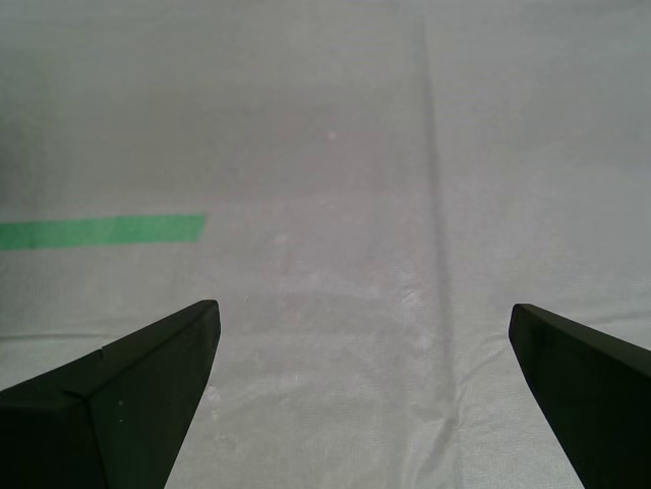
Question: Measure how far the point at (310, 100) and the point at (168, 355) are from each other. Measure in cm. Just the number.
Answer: 24.2

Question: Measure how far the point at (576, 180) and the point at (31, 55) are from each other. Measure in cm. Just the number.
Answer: 40.7

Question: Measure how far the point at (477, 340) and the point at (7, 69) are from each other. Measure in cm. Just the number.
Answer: 38.4

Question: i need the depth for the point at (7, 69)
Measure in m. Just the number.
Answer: 0.277

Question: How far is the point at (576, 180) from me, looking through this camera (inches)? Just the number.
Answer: 11.4

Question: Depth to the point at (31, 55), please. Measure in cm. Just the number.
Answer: 27.8

